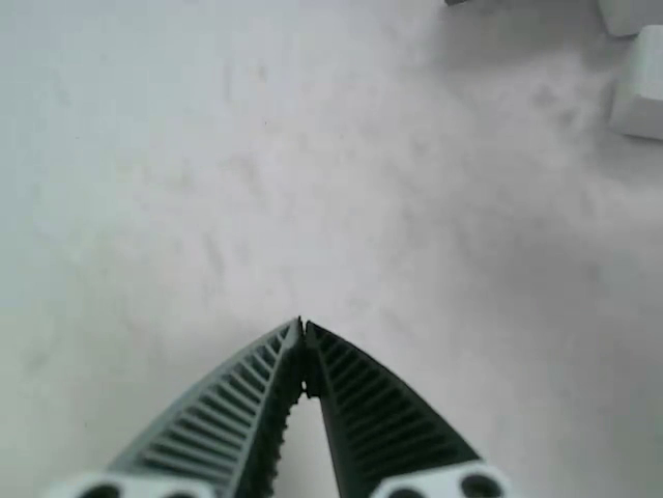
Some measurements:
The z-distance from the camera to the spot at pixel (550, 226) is 151 millimeters.
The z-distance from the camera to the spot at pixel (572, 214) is 151 millimeters.
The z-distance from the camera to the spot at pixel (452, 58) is 179 millimeters.
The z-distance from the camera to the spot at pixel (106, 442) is 162 millimeters.
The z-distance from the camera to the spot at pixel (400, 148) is 172 millimeters.
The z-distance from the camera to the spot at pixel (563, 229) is 150 millimeters.
